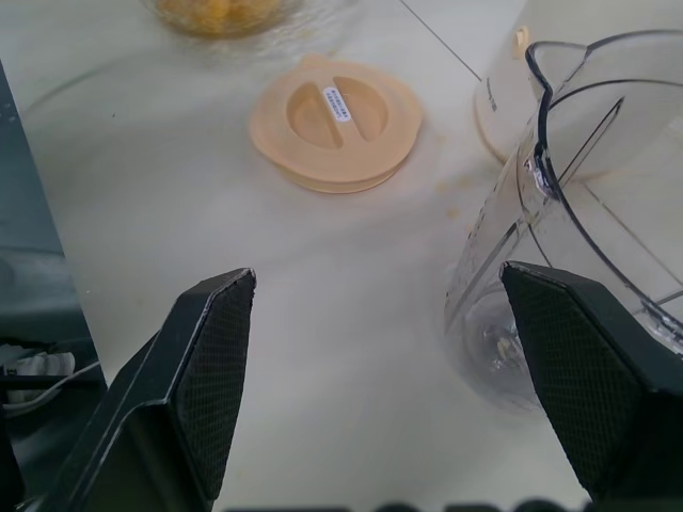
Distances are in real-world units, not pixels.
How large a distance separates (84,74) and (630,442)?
44.7 cm

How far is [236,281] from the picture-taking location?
0.276ft

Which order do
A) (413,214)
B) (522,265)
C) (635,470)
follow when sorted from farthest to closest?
1. (413,214)
2. (522,265)
3. (635,470)

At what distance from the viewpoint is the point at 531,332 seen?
0.091 meters

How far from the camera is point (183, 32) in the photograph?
0.397m

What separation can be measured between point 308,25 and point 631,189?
33.2cm

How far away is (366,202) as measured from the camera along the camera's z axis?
0.324 meters

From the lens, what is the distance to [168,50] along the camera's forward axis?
383 mm

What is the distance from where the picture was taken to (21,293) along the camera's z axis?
0.376m

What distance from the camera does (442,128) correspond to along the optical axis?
367mm

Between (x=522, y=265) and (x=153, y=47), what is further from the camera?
(x=153, y=47)

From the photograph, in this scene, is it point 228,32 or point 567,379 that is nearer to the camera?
point 567,379

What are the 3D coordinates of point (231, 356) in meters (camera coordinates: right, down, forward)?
(-0.021, 0.019, 0.081)

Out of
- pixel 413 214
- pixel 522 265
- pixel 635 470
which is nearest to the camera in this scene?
pixel 635 470

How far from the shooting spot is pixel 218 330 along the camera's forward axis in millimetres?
75

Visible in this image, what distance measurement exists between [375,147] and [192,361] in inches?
11.18

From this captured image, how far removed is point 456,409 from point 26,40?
0.480m

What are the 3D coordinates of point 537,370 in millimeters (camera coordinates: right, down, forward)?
(42, 24, 89)

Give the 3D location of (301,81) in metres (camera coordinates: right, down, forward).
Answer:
(-0.031, -0.146, 0.346)

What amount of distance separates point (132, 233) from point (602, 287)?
0.975 feet

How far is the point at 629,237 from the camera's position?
32.8cm

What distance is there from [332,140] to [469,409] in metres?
0.217

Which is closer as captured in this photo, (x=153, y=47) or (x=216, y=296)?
(x=216, y=296)
